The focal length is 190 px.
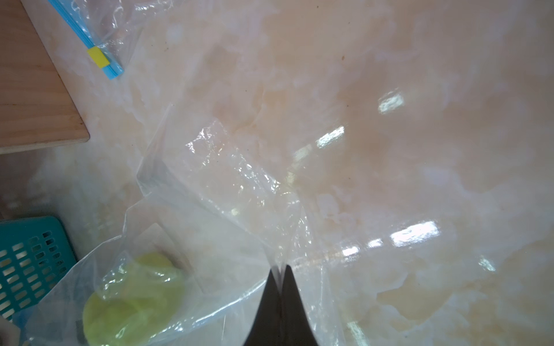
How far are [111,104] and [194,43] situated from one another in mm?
115

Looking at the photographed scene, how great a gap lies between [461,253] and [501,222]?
0.080 ft

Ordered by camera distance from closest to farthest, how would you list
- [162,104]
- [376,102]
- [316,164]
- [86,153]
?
[376,102]
[316,164]
[162,104]
[86,153]

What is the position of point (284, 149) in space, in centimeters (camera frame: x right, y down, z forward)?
(0.4, -1.2, 13.6)

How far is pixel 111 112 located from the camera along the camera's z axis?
0.192 metres

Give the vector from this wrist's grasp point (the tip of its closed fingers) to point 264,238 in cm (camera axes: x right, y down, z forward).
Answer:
(-1.1, 0.4, 6.4)

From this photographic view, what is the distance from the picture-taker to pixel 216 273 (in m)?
0.189

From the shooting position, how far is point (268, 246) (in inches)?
6.30

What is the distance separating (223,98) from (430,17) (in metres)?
0.127

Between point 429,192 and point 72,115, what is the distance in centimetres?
32.5

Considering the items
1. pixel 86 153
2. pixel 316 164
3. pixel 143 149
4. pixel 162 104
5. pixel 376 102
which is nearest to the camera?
pixel 376 102

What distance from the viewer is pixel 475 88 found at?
3.70 inches

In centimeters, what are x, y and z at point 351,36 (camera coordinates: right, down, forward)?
(4.0, -6.7, 10.7)

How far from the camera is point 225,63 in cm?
13.7

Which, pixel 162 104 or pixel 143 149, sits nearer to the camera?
pixel 162 104

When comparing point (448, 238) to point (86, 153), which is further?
point (86, 153)

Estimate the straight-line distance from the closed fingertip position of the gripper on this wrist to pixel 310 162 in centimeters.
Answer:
6.8

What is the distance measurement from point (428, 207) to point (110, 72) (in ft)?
0.860

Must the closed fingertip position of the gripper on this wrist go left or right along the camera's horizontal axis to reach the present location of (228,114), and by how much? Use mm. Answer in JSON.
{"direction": "left", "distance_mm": 38}

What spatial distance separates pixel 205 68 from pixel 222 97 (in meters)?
0.024

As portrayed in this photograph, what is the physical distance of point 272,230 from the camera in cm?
15.5

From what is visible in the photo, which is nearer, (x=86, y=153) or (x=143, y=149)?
(x=143, y=149)

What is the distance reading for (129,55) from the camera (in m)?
0.167

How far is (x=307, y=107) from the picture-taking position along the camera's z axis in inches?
4.87

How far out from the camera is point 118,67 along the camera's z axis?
0.561 ft

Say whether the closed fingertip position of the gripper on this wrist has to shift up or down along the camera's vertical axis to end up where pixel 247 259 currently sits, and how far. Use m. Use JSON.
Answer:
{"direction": "down", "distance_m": 0.025}

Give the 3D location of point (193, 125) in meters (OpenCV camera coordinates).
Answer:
(-0.069, -0.033, 0.159)
